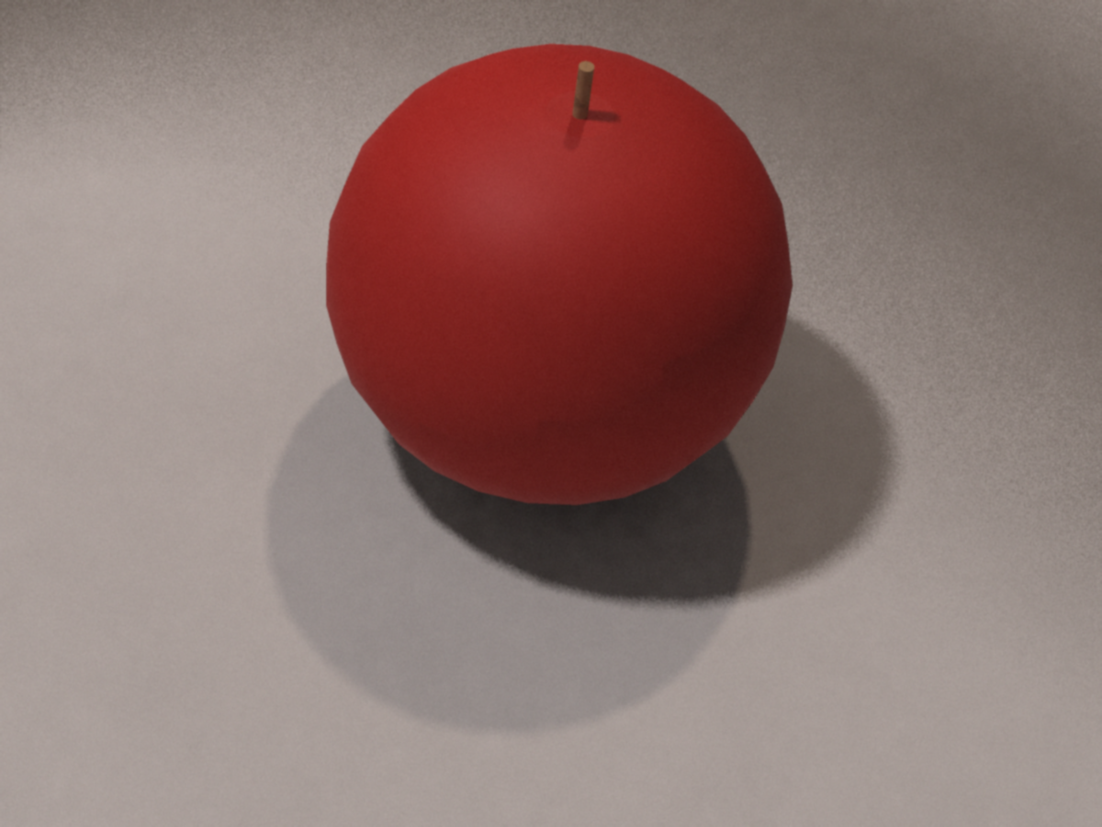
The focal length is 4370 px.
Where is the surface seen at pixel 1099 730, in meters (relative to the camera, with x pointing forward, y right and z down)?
(0.717, 0.090, 0.052)

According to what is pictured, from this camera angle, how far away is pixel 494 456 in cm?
70.7

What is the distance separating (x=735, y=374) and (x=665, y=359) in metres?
0.017

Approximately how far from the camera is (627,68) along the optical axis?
71.6 cm

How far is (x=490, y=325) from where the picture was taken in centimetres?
69.3

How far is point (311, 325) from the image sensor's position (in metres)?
0.765

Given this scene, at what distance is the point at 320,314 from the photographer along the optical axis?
76.7 cm

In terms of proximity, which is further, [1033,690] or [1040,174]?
[1040,174]

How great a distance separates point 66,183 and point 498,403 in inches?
4.86

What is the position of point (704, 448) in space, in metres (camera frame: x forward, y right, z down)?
(0.720, 0.025, 0.006)

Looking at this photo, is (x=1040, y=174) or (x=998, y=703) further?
(x=1040, y=174)

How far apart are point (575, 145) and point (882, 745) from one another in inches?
4.31

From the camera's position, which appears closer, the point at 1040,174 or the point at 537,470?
the point at 537,470

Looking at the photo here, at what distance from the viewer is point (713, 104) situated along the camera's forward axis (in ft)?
2.375

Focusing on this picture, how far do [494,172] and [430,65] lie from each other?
0.124 m

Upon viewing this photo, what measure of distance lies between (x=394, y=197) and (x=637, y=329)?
4.5 cm

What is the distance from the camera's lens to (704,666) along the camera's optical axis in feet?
2.358

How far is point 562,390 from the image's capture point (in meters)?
0.695

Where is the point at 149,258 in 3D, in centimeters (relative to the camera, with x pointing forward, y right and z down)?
(77.3, -7.1, -2.7)

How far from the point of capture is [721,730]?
709mm

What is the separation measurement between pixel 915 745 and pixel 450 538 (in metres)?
0.086
